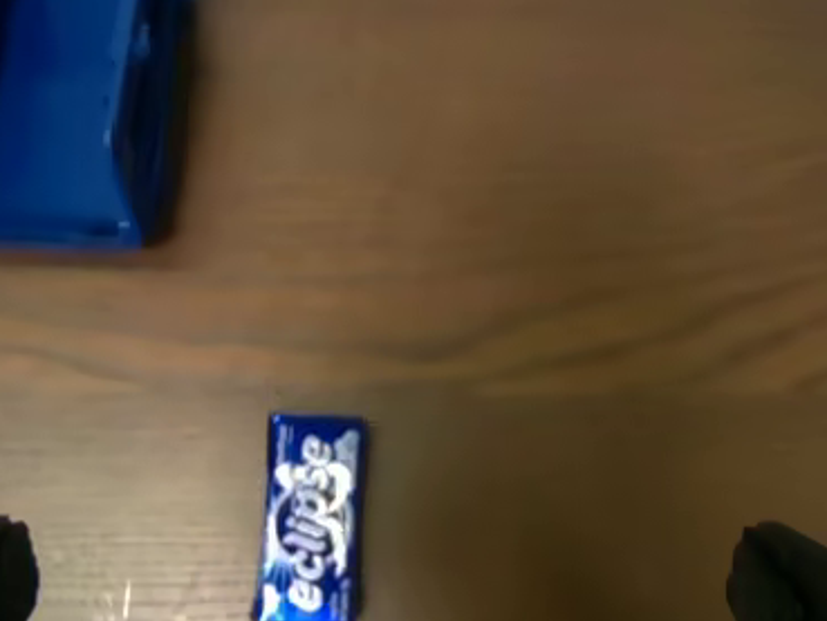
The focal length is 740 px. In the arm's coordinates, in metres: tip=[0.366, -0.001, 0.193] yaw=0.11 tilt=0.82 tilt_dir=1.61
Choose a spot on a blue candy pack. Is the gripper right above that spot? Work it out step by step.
Blue candy pack: pixel (308, 581)
Where the gripper would land: (360, 530)
Offset right in the picture ~ -0.018 m
Offset up in the picture ~ -0.018 m
Picture right, in the arm's axes = (cos(yaw), sin(yaw)) = (cos(0.11), sin(0.11)) = (0.994, 0.110)
Picture up, in the arm's axes = (-sin(yaw), cos(yaw)) = (-0.110, 0.994)
Move = offset right * picture right + offset up * picture up = -0.018 * (0.994, 0.110) + (-0.018) * (-0.110, 0.994) = (-0.016, -0.020) m
Target = tip + move = (0.366, -0.001) + (-0.016, -0.020) = (0.350, -0.021) m
Length of the move = sqrt((-0.016)**2 + (-0.020)**2) = 0.026 m
Lined up (within 0.02 m)? 0.026 >= 0.02, so no
